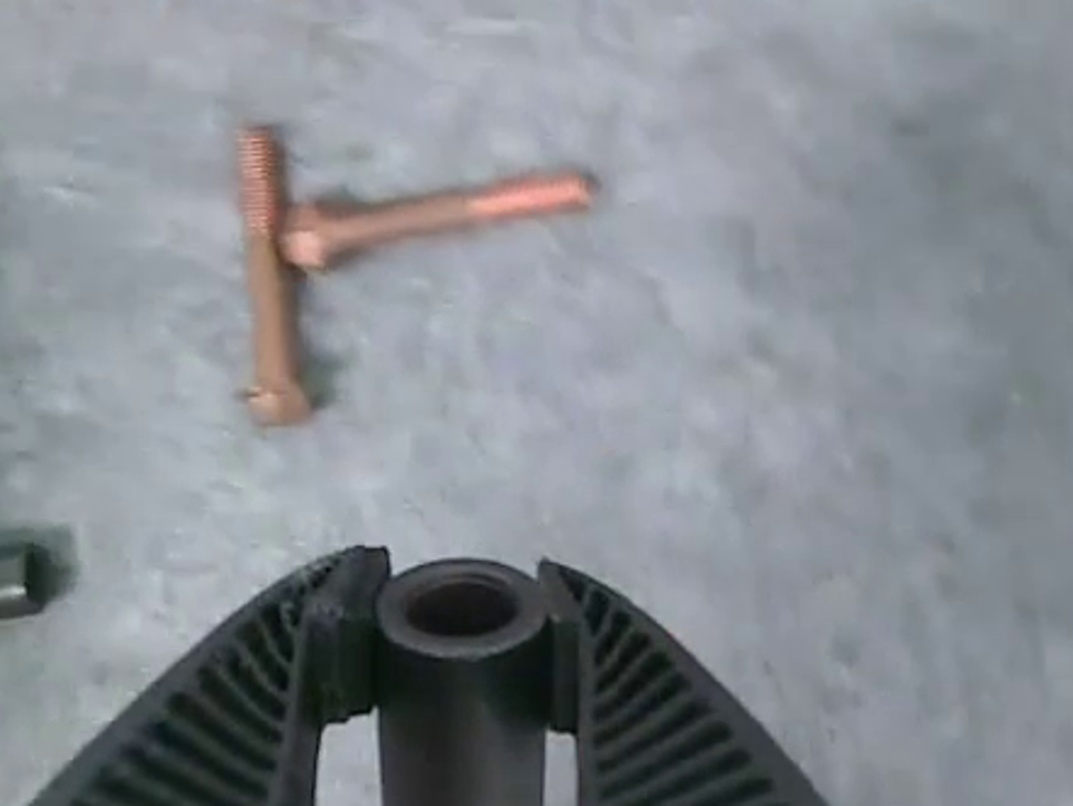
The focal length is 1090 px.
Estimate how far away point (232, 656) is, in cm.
11.0
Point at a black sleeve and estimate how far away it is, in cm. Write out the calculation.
Position in the image: (461, 777)
Opposite edges: (378, 739), (546, 739)
Size in the image = 546 - 378 = 168 px
Actual size ≈ 1.9 cm
Distance = focal length · actual size / size in the image = 1090 · 1.9 / 168 = 12.3 cm
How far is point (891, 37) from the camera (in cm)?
27.7
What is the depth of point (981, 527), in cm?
27.9
